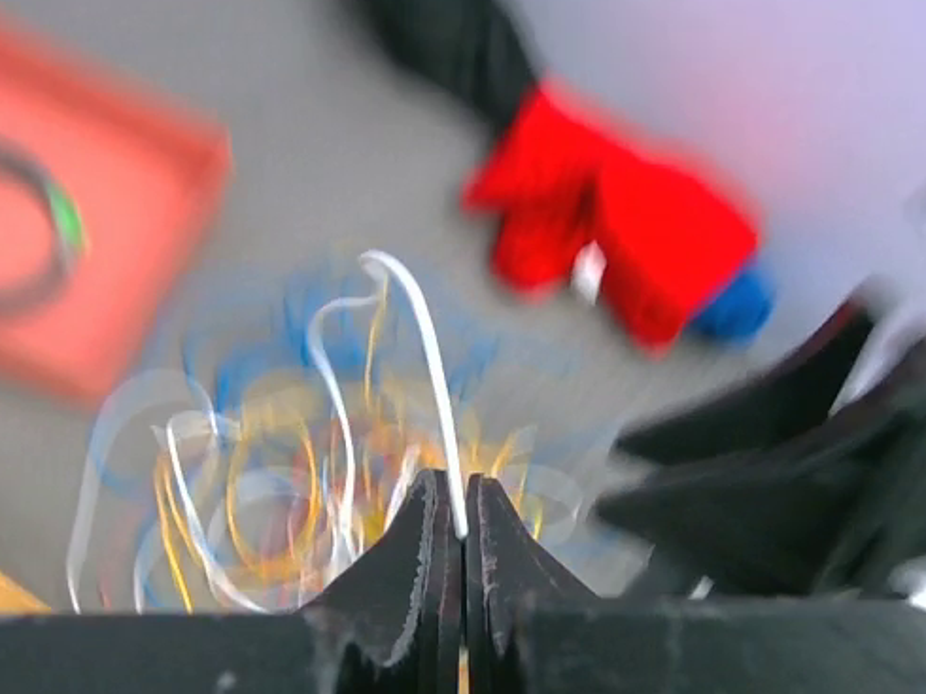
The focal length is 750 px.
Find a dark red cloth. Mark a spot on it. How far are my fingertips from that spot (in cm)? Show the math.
Where the fingertips would meet: pixel (459, 490), depth ≈ 14.9 cm
Dark red cloth: pixel (569, 178), depth ≈ 60.3 cm
Forward = object depth - fingertip depth = 60.3 - 14.9 = 45.4 cm
Right of the fingertips ≈ 7.9 cm
Down from the fingertips ≈ -19.7 cm
Straight-line distance = √(forward² + right² + down²) = √(45.4² + 7.9² + (-19.7)²) = 50.1 cm
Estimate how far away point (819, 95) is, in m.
0.584
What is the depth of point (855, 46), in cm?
55.1
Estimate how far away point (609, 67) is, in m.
0.686
